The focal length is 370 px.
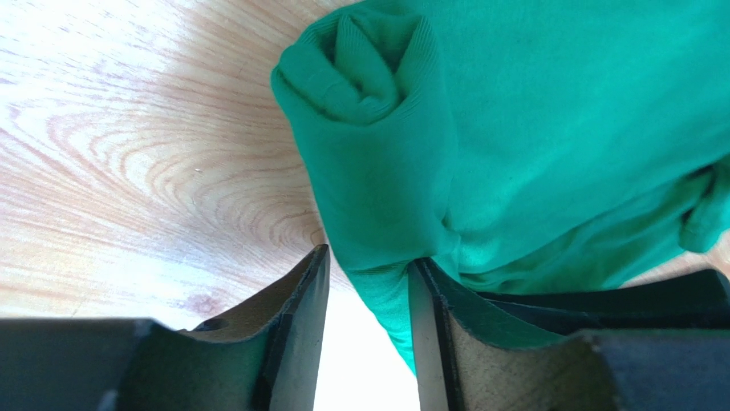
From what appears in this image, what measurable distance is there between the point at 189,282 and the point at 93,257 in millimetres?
33

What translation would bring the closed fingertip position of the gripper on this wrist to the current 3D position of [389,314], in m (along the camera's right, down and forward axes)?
(0.009, 0.027, 0.013)

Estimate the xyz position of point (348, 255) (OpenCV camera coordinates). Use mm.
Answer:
(-8, 17, 134)

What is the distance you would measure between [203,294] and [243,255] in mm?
25

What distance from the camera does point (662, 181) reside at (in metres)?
0.196

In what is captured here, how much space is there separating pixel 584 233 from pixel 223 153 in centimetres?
18.8

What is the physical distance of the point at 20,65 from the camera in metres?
0.087

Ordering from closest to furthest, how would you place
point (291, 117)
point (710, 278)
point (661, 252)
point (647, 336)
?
point (647, 336) < point (291, 117) < point (710, 278) < point (661, 252)

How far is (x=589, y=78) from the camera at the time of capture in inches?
5.62

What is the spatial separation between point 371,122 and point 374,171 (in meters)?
0.016

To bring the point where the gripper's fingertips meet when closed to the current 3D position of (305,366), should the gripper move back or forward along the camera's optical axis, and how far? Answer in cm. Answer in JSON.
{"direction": "back", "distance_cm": 5.3}

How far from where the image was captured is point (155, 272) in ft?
0.442

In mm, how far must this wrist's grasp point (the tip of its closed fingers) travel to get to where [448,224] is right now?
40

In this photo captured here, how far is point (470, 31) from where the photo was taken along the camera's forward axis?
119 millimetres

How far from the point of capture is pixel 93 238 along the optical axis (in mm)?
119

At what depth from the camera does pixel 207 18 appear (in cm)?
9.4

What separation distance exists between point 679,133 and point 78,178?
0.817 feet

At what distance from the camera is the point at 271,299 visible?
0.292ft

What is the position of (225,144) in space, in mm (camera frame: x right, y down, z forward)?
(-45, -20, 115)

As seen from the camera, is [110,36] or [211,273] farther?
[211,273]

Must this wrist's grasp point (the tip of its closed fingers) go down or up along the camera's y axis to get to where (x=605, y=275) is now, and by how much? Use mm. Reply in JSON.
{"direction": "down", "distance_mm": 21}

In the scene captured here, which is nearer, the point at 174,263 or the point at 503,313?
the point at 503,313

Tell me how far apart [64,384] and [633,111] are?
0.663 feet

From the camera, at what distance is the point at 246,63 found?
0.338ft

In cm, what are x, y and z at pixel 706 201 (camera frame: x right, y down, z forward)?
(19.3, -0.4, 21.0)

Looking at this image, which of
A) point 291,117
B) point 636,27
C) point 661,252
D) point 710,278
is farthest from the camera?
point 661,252

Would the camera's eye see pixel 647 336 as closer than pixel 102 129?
Yes
